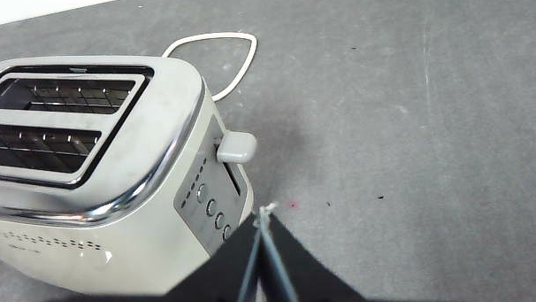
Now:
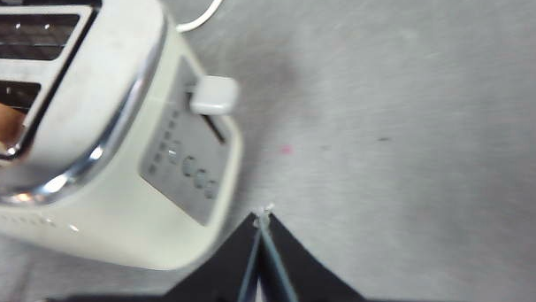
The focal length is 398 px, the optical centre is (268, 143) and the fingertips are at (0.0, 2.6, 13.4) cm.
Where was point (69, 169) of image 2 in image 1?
[121, 196]
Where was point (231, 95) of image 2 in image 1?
[251, 147]
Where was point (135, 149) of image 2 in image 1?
[173, 185]
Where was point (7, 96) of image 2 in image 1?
[65, 145]
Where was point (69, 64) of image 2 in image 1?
[126, 116]
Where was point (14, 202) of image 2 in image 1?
[68, 221]
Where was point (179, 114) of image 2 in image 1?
[208, 162]
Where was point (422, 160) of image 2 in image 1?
[414, 216]
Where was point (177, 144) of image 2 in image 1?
[204, 187]
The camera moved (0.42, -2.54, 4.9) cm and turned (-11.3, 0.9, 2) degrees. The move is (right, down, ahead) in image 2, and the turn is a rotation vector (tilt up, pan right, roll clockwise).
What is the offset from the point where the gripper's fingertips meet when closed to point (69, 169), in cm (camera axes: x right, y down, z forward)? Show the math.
Match in image 1: (121, 196)
Lens distortion: small
Without the rotation = (121, 196) rotated by (11.3, -0.9, -2) degrees = (116, 122)
Parallax in x = 116 − 69 = 47 px
Pixels from centre = 116 − 268 = -152 px
Depth = (focal length × move right − pixels from centre × move ahead) / parallax = (398 × 0.42 − (-152) × 4.9) / 47 = (167.16 − (-744.8)) / 47 = 911.96 / 47 = 19.4 cm
Right of the camera = (x − centre x) × depth / focal length = (69 − 268) × 19.4 / 398 = -9.7 cm
Down from the camera = (y − centre y) × depth / focal length = (169 − 143) × 19.4 / 398 = 1.3 cm
Offset = (right, down, depth) − fingertips = (-9.7, 1.3, 19.4) − (0.0, 2.6, 13.4) = (-9.7, -1.3, 6.0) cm
Would closing now pinch that exact spot? no
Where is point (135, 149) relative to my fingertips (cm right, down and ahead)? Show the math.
Match in image 1: (173, 185)
Lens distortion: small
Without the rotation = (173, 185) rotated by (11.3, -0.9, -2) degrees = (167, 110)
Parallax in y = 110 − 149 = -39 px
Pixels from centre = 110 − 143 = -33 px
Depth = (focal length × move down − pixels from centre × move ahead) / parallax = (398 × (-2.54) − (-33) × 4.9) / (-39) = (-1010.92 − (-161.7)) / (-39) = -849.22 / (-39) = 21.8 cm
Right of the camera = (x − centre x) × depth / focal length = (135 − 268) × 21.8 / 398 = -7.3 cm
Down from the camera = (y − centre y) × depth / focal length = (149 − 143) × 21.8 / 398 = 0.3 cm
Offset = (right, down, depth) − fingertips = (-7.3, 0.3, 21.8) − (0.0, 2.6, 13.4) = (-7.3, -2.3, 8.4) cm
Would closing now pinch that exact spot? no
